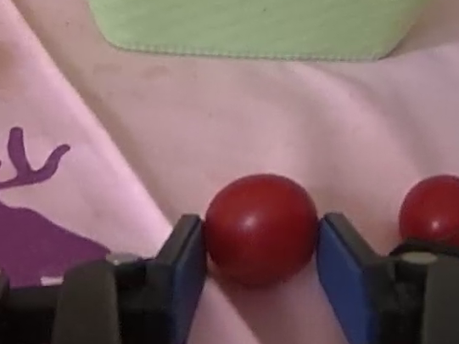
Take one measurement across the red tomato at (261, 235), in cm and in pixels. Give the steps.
Physical span ≈ 2.7 cm
Edge pixels: (261, 174), (261, 285)
Span in the image = 285 - 174 = 111 px
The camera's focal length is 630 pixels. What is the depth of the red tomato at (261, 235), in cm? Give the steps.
Distance from the camera = focal length * physical span / span in the image = 630 * 2.7 / 111 = 15.3 cm
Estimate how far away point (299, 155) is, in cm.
20.9
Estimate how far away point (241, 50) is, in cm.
25.3
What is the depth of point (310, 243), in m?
0.146
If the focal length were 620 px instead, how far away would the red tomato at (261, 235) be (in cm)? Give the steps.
Distance from the camera = focal length * physical span / span in the image = 620 * 2.7 / 111 = 15.1 cm
